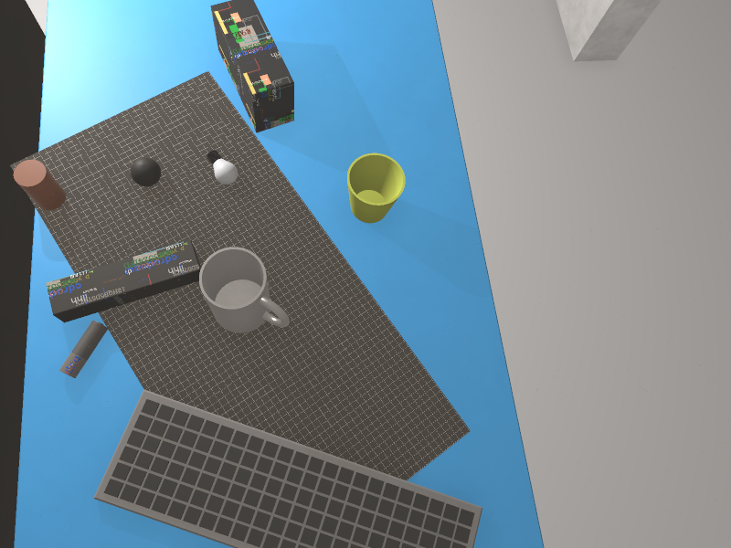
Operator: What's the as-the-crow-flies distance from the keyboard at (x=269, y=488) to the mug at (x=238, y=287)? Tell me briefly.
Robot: It's about 0.255 m.
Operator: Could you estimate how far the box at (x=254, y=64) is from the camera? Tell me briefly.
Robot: Roughly 0.790 m.
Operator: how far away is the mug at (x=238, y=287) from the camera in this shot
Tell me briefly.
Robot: I'd say 0.773 m.
